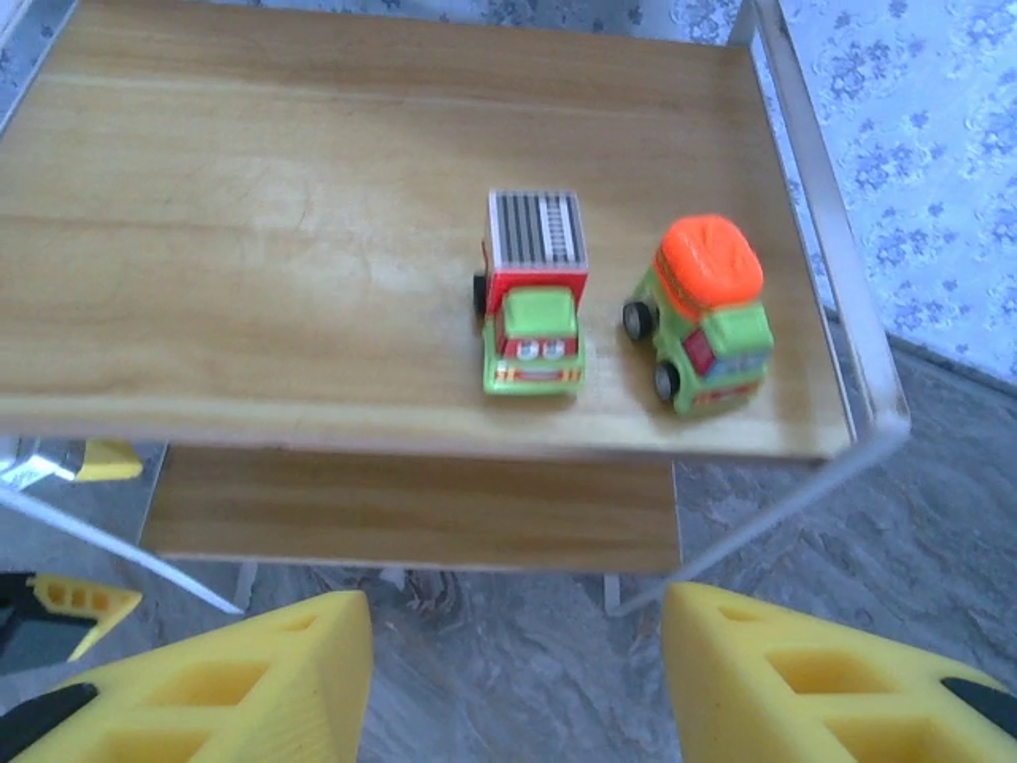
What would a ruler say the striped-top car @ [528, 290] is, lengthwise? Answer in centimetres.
5.8 cm
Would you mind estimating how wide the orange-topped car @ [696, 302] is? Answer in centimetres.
4.2 cm
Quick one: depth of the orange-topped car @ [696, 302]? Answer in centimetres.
17.1 cm
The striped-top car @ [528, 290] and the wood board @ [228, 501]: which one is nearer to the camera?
The striped-top car
